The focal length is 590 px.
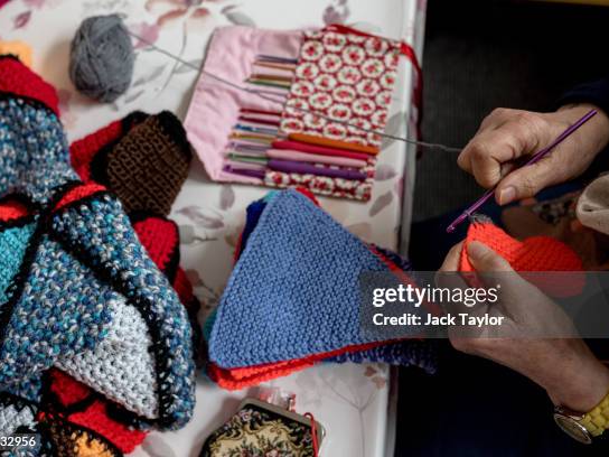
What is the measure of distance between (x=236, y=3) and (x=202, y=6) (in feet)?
0.19

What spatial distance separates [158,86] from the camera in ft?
3.04

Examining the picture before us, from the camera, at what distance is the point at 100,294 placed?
0.60m

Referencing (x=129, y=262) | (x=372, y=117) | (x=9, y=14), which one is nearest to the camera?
(x=129, y=262)

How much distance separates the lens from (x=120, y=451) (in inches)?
26.1

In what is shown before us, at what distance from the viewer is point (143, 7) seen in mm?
990

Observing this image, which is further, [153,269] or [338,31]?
[338,31]

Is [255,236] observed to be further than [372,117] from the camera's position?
No

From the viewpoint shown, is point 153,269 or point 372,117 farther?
point 372,117

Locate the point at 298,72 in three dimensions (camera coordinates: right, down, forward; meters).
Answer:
(-0.01, -0.23, 0.88)

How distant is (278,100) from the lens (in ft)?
2.88

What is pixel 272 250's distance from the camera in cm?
69

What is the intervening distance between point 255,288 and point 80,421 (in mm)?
234

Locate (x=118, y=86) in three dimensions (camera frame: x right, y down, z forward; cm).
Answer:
(-28, -21, 89)

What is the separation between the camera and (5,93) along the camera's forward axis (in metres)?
0.76

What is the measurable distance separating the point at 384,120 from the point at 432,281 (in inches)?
10.6

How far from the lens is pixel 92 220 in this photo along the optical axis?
24.9 inches

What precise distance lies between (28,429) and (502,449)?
1.74 ft

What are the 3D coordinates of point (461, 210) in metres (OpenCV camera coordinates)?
(0.23, -0.03, 0.86)

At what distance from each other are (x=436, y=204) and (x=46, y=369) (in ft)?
3.34

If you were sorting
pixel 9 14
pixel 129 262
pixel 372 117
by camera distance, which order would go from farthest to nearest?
pixel 9 14
pixel 372 117
pixel 129 262

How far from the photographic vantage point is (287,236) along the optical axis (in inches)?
27.5

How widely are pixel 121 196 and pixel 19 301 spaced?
0.22 m
